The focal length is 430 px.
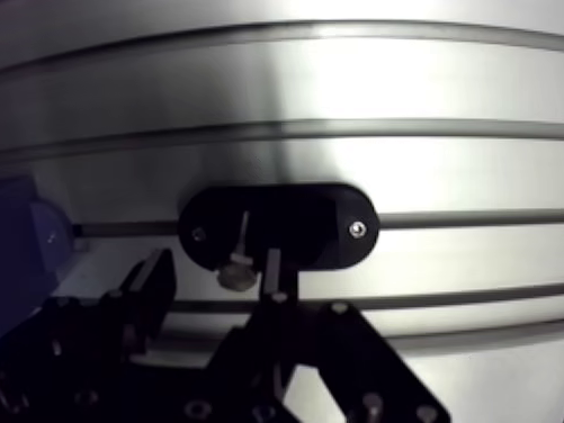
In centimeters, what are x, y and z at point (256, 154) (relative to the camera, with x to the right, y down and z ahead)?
(-1.3, -2.9, 21.7)

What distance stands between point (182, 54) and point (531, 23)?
183 millimetres

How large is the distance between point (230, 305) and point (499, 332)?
0.17 m

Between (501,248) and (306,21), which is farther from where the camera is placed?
(501,248)

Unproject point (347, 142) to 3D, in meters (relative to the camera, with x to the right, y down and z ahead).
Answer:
(0.032, -0.035, 0.212)

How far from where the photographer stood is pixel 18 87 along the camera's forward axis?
21.2 centimetres

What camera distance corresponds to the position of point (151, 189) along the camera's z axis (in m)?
0.23

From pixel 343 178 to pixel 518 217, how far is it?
10.7 cm

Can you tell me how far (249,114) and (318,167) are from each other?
0.143 ft

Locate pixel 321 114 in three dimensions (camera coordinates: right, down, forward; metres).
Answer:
(0.019, -0.048, 0.208)

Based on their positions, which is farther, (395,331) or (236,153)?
(395,331)

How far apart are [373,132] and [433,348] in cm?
13.2

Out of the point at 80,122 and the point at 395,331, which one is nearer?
the point at 80,122

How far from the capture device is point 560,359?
23.1 centimetres

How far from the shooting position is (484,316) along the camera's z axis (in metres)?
0.24

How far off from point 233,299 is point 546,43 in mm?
233

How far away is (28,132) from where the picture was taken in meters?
0.22

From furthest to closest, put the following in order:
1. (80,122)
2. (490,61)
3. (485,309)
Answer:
(485,309) → (80,122) → (490,61)

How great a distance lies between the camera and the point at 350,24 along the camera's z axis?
0.654 feet

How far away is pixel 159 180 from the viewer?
22.4 cm

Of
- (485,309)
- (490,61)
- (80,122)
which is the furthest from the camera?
(485,309)

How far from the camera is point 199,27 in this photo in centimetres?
19.8

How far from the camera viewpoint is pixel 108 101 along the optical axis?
213 millimetres
